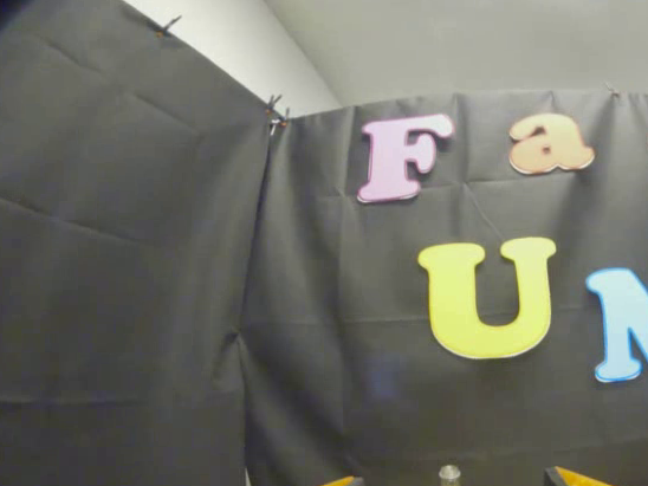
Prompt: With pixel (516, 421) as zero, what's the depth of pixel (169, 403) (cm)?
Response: 12.6cm.

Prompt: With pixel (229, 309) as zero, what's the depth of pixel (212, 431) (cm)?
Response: -21.3cm.

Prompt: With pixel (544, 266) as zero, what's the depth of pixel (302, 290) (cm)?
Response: 28.5cm.

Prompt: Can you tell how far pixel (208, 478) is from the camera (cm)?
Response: 82.0cm.

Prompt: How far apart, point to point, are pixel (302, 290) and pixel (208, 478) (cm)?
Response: 67.4cm.

